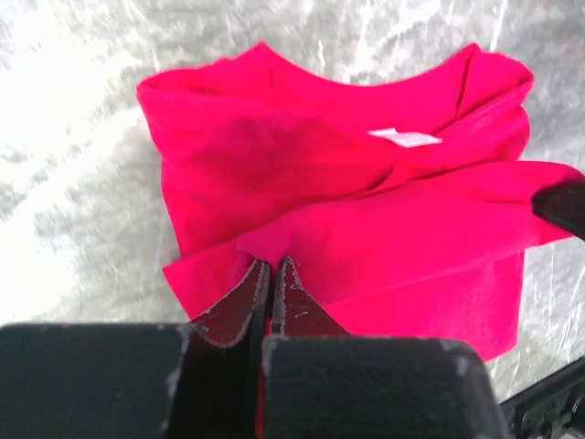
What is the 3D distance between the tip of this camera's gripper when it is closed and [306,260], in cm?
2.6

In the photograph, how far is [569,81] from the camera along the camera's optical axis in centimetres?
29.1

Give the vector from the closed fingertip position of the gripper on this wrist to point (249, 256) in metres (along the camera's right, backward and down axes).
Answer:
(-0.013, -0.013, -0.002)

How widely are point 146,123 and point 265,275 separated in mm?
105

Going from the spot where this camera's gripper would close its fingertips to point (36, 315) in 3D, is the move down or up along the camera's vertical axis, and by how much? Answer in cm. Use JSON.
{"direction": "down", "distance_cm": 2.8}

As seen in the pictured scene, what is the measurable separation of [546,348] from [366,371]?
1.450 feet

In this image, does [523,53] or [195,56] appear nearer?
[195,56]

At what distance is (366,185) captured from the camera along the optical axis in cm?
21.5

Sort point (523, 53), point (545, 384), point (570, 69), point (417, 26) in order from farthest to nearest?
point (545, 384), point (570, 69), point (523, 53), point (417, 26)

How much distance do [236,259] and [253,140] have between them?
0.061 metres

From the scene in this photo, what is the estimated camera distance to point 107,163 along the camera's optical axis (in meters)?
0.170

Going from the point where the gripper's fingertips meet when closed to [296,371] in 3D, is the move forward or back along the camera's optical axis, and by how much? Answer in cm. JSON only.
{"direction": "back", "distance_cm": 11.8}

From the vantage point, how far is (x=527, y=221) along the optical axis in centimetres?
20.9

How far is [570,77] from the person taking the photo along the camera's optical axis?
290mm

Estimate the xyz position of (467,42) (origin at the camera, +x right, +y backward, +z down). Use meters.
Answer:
(0.120, -0.241, -0.122)

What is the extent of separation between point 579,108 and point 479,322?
207 mm

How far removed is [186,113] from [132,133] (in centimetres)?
3.0

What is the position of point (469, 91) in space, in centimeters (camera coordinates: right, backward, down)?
(11.8, -23.6, -8.7)

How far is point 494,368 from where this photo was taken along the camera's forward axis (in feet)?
1.113

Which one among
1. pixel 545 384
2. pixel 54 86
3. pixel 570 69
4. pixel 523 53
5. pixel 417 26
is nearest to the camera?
pixel 54 86

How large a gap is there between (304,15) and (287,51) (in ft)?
0.072

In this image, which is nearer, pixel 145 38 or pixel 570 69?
pixel 145 38

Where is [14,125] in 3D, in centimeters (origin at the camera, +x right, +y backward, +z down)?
(-12.0, -15.3, -4.1)

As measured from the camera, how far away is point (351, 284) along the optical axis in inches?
7.05

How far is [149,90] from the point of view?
0.160 m

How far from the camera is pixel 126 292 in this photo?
0.187 meters

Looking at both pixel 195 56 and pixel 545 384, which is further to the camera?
pixel 545 384
